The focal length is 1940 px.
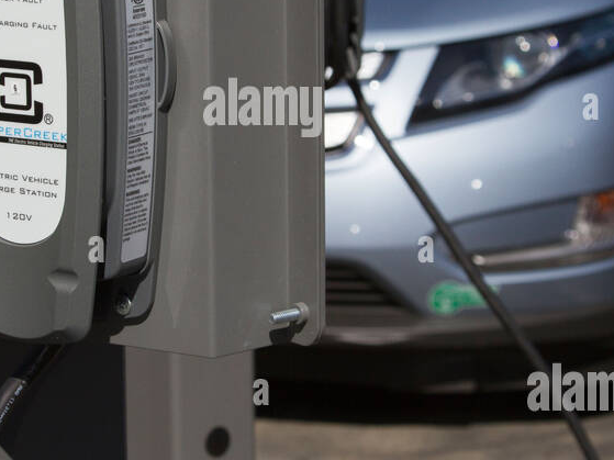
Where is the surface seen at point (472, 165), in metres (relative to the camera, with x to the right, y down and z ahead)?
(0.34, -0.13, 3.97)

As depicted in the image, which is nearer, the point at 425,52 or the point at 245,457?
the point at 245,457

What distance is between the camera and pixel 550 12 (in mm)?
4100

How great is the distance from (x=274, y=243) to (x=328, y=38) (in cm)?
98

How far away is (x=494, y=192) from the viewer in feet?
13.0

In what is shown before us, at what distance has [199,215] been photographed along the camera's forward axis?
5.67 feet

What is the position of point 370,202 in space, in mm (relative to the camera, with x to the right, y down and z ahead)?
(130, -56, 3962)

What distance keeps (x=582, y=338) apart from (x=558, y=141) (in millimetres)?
435

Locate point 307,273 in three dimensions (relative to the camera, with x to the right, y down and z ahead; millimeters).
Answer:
(0, 41, 1799)

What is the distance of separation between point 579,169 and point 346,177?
0.48 meters

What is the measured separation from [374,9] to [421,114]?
0.90 feet

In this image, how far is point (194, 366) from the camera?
223cm

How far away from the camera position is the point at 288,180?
177 centimetres

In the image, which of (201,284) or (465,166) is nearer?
(201,284)

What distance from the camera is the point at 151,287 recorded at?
1.76m

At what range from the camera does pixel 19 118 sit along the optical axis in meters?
1.68

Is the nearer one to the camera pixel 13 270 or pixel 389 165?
pixel 13 270

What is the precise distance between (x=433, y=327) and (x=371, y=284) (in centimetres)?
15

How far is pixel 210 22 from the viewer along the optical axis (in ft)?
5.50

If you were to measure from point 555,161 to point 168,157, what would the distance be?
2.37 metres

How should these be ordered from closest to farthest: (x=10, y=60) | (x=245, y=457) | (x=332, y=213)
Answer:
(x=10, y=60) → (x=245, y=457) → (x=332, y=213)

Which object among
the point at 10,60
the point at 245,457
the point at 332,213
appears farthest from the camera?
the point at 332,213

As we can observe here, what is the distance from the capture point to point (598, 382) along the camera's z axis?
175 inches
